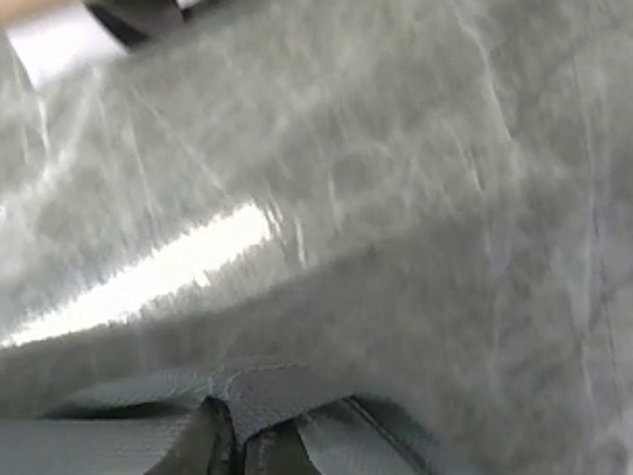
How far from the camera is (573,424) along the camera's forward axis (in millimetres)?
224

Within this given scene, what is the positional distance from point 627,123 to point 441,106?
0.154 feet

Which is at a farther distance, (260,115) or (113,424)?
(113,424)

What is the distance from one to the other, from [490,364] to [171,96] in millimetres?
117

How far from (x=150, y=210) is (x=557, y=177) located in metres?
0.114

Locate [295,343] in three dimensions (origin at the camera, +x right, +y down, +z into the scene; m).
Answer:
(-0.006, 0.031, 0.237)

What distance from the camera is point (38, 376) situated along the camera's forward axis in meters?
0.255

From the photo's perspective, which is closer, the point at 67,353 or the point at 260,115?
the point at 260,115

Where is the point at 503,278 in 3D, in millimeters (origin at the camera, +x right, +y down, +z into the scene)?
(50, 12, 223)

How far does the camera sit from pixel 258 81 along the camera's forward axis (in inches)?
9.03

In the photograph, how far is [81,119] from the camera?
241 millimetres

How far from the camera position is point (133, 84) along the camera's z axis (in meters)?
0.236

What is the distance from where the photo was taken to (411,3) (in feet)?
0.718

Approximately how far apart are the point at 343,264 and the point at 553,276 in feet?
0.185

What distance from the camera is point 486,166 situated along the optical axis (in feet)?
0.723

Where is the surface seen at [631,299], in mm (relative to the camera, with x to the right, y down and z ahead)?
(83, 17, 217)

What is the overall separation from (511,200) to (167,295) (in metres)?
0.103

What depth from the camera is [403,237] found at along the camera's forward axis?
0.744 feet

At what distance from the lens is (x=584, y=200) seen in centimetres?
21.7

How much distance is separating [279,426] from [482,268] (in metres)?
0.118

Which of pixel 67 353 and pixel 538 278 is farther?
pixel 67 353
